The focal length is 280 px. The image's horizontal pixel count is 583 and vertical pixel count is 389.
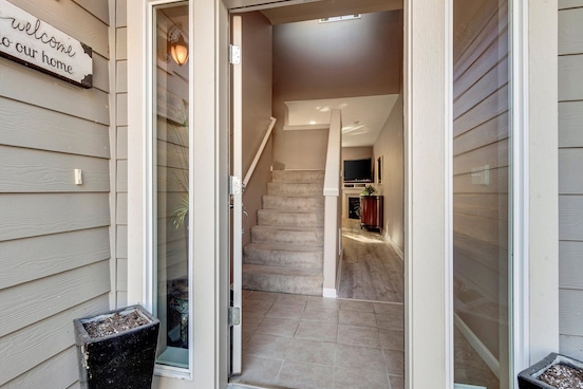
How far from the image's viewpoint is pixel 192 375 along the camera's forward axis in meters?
1.32

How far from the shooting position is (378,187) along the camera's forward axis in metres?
7.76

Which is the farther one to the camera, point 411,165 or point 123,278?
point 123,278

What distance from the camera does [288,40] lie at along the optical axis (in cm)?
421

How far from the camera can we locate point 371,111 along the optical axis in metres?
6.41

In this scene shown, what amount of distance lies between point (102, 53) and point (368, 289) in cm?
301

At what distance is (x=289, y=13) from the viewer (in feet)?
11.3

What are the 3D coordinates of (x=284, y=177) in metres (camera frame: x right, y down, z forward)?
(-0.12, -0.27, 4.39)

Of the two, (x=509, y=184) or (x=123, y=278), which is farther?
(x=123, y=278)

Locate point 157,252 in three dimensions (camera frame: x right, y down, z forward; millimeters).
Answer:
(-698, 300, 1404)

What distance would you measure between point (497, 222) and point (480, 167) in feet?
0.80

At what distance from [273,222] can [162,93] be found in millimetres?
2396

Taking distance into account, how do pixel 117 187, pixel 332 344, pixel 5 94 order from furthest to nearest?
pixel 332 344 > pixel 117 187 > pixel 5 94

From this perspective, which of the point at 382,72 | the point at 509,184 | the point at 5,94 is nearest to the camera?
the point at 5,94

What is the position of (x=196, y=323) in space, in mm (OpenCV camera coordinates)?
(-461, 628, 1315)

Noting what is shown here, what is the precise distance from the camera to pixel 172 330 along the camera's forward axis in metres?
1.44

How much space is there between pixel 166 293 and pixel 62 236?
552 mm

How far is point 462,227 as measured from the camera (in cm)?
121

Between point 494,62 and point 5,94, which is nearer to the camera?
point 5,94

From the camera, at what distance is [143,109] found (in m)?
1.35

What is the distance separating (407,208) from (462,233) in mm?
245

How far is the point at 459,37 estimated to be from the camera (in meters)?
1.21

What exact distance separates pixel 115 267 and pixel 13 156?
26.7 inches
